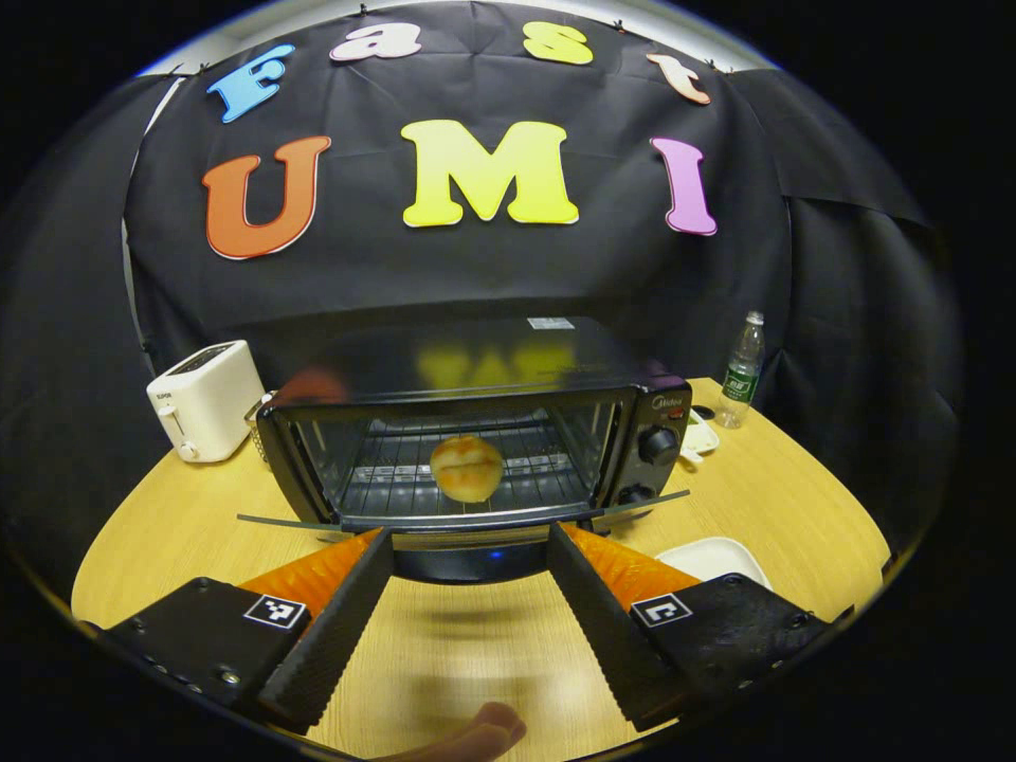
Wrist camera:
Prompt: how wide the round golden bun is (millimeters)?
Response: 67 millimetres.

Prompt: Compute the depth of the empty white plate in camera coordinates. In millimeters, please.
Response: 239 millimetres.

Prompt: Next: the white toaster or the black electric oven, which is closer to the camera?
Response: The black electric oven.

